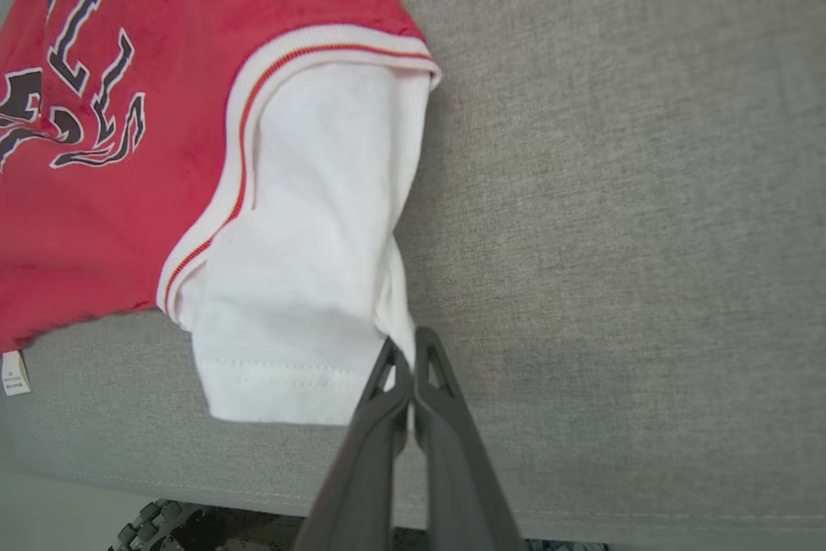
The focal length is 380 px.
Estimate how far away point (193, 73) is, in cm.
14.8
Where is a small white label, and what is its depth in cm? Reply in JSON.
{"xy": [11, 372], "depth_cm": 24.8}
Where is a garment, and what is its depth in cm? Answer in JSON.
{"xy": [86, 184], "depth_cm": 17.8}
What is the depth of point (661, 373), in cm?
10.9
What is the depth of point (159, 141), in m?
0.165
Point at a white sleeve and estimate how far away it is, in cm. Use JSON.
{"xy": [338, 113], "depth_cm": 10.2}
